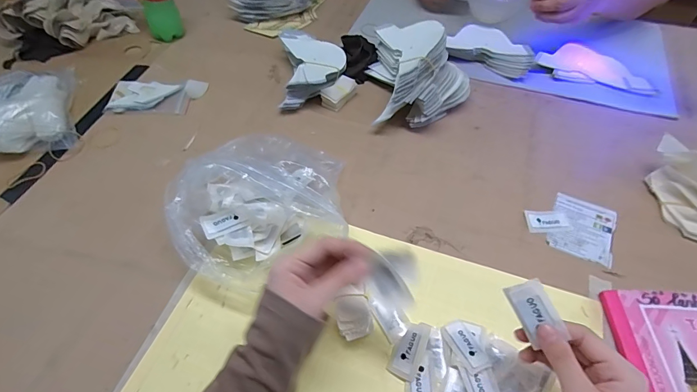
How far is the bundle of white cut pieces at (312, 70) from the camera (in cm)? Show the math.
Opposite edges: (294, 30), (294, 110)
True size ≈ 13.6 cm
Apparent size = 110 − 30 = 80 px
Focal length ≈ 370 px
Distance = focal length × true size / apparent size = 370 × 13.6 / 80 = 62.9 cm
